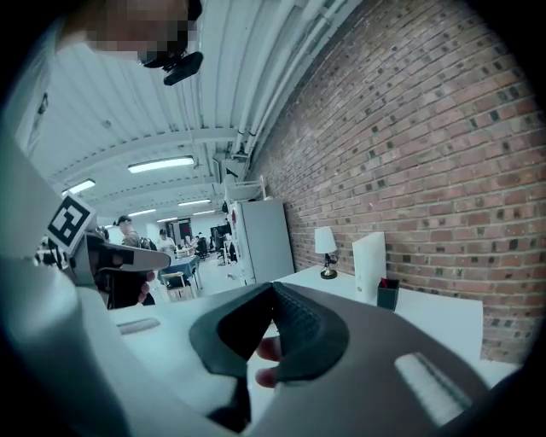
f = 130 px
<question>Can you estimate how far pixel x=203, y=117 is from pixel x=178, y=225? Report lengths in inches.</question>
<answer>About 147.4 in.</answer>
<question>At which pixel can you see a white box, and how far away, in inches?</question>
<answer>x=368, y=267, 19.9 in</answer>
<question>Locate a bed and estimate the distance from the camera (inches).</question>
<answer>There isn't a bed in this view.</answer>
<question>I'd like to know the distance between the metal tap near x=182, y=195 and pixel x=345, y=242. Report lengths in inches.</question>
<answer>I don't see a metal tap.</answer>
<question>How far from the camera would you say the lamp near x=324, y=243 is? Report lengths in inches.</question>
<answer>I'd estimate 34.3 in.</answer>
